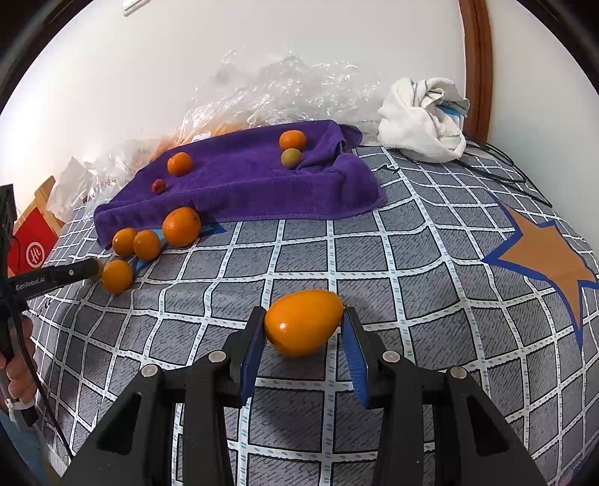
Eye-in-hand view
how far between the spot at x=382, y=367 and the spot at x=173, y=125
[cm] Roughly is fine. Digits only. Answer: 65
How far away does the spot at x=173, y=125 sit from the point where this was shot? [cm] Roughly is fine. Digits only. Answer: 45
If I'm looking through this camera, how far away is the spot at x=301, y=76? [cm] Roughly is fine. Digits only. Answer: 36
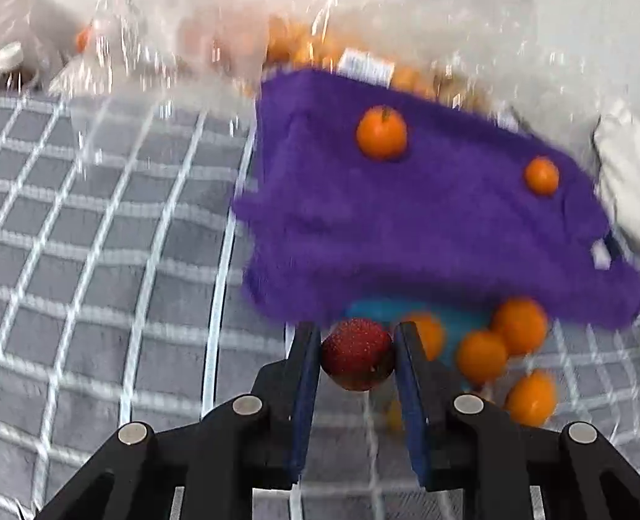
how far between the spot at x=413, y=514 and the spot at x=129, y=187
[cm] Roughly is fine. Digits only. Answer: 26
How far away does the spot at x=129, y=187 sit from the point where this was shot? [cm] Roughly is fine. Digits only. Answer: 24
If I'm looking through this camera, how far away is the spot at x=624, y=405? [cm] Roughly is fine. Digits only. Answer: 23
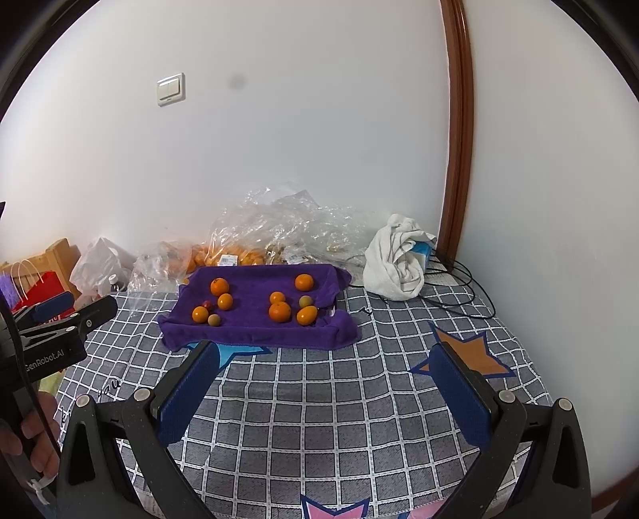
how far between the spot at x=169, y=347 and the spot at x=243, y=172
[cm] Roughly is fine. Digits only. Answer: 47
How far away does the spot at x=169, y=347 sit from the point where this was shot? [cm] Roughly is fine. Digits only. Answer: 38
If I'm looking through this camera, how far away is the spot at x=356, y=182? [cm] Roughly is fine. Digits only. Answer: 64
